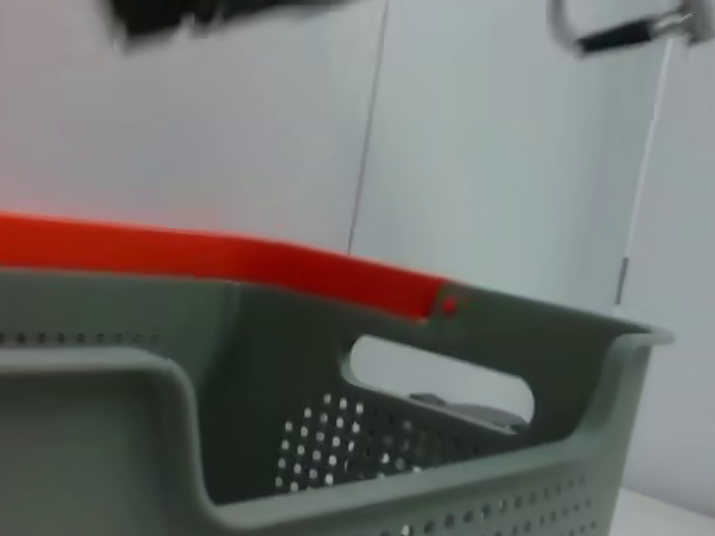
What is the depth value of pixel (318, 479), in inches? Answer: 21.0 inches.
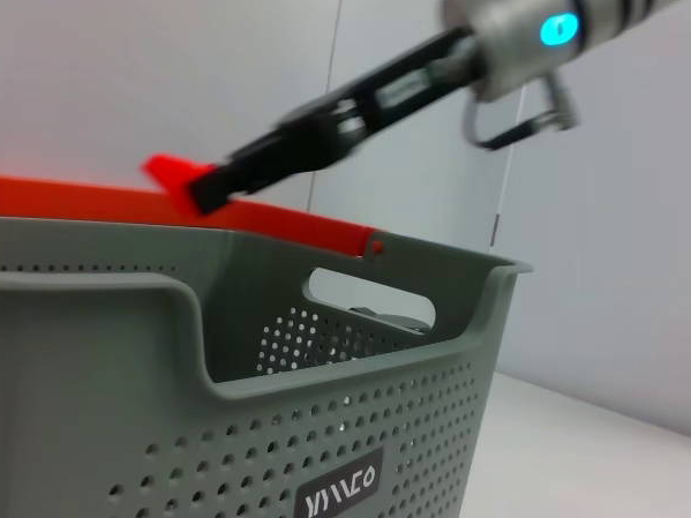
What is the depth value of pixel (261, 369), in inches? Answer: 21.4 inches.
